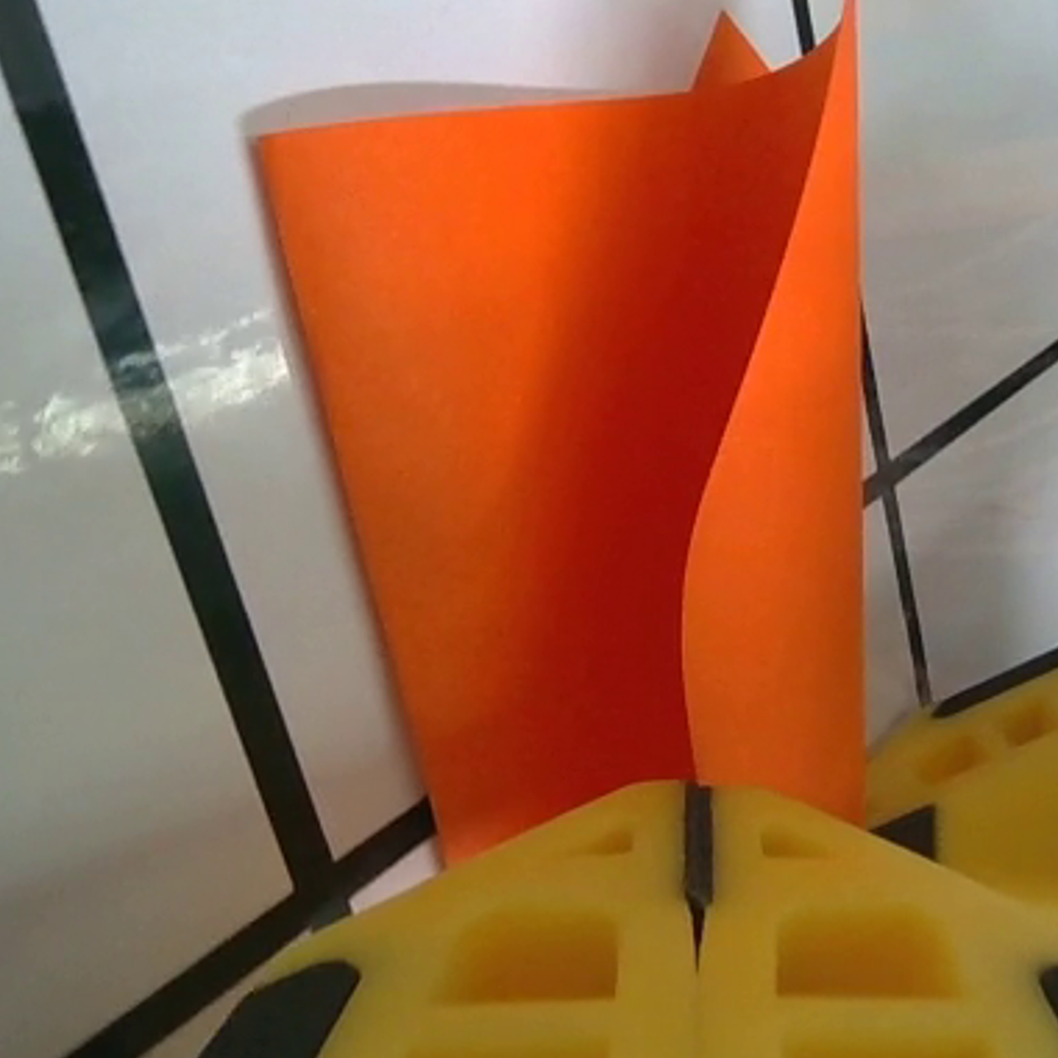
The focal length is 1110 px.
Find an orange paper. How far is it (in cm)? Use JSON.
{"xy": [580, 310], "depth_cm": 10.8}
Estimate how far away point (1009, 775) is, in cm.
14.0
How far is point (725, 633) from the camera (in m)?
0.100
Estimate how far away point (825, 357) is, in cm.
11.0
